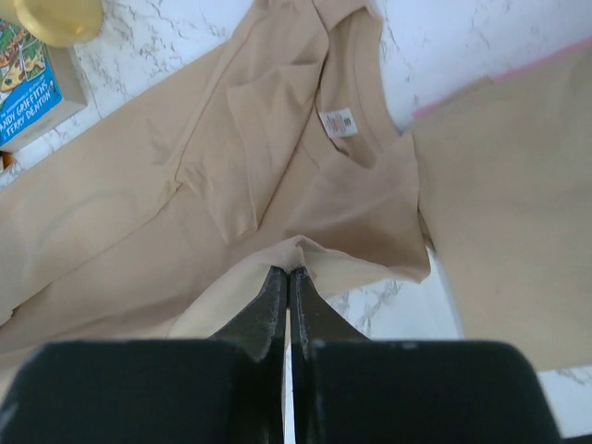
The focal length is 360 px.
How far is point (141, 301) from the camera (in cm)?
40.8
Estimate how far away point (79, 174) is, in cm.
42.3
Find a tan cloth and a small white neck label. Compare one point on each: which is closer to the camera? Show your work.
Tan cloth: pixel (504, 154), depth ~ 25.3 cm
Small white neck label: pixel (338, 122), depth ~ 33.1 cm
Compare the depths: 25.3 < 33.1
Answer: tan cloth
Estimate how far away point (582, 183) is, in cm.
23.9
